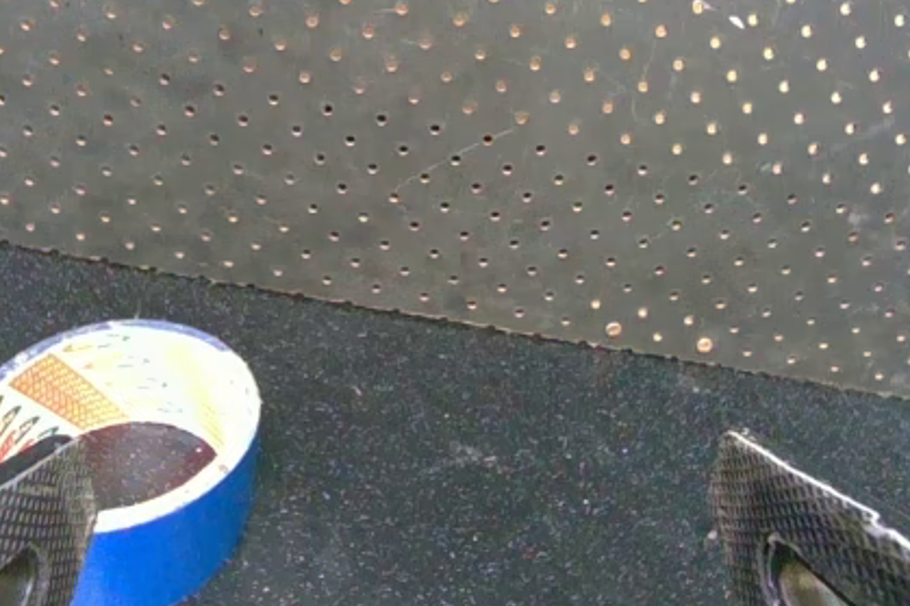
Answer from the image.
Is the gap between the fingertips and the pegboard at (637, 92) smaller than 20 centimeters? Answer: No.
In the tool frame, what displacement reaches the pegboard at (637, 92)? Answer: Right: 10.2 centimeters / down: 2.6 centimeters / forward: 24.7 centimeters.
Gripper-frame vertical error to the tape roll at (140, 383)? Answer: Down: 9.8 centimeters.
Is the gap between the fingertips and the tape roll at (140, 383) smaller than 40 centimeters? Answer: Yes.
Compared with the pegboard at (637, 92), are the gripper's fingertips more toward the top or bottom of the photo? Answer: Bottom.
